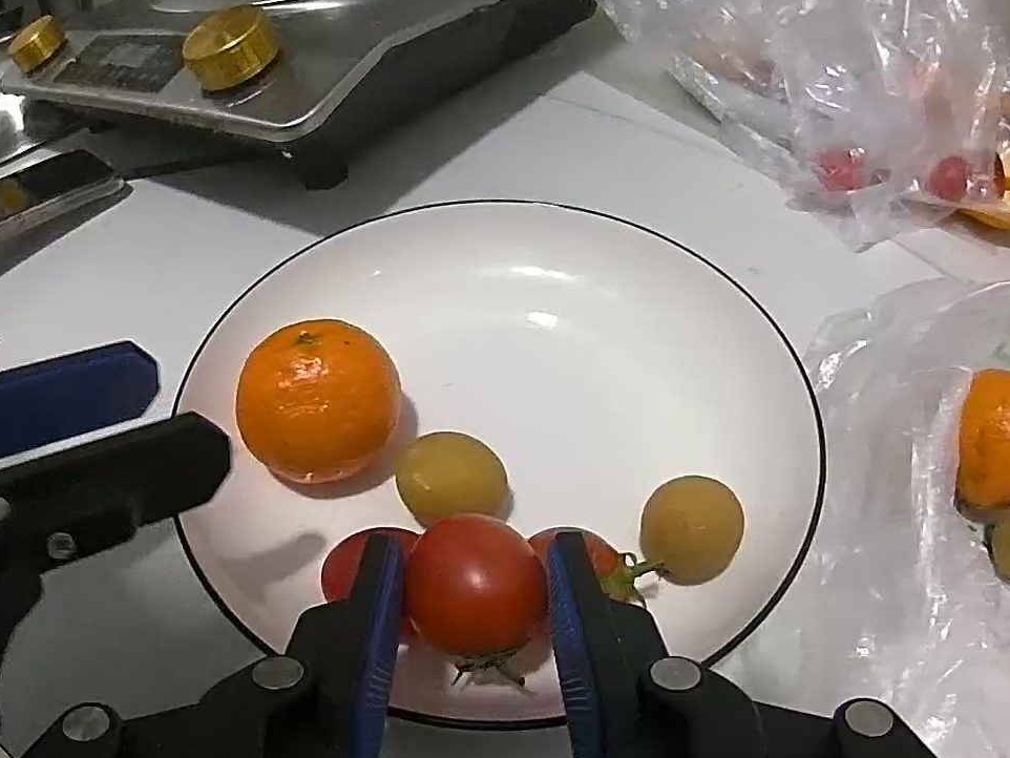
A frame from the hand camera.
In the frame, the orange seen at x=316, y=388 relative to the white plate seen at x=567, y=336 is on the left.
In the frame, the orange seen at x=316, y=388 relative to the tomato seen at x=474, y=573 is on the left.
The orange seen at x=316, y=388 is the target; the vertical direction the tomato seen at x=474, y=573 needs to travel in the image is up.
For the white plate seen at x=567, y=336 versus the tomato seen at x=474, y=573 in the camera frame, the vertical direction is up.
